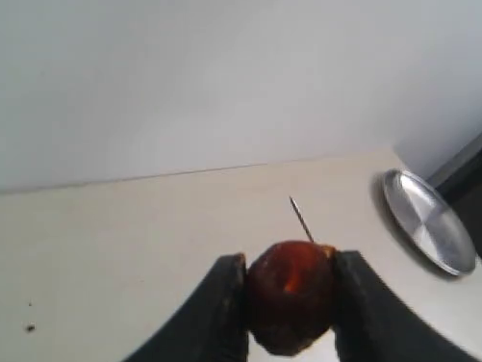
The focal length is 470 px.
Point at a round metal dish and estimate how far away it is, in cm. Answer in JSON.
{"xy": [428, 235], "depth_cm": 80.1}
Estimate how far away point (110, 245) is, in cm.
39.3
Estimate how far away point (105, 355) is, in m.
0.329
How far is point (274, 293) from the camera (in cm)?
10.9
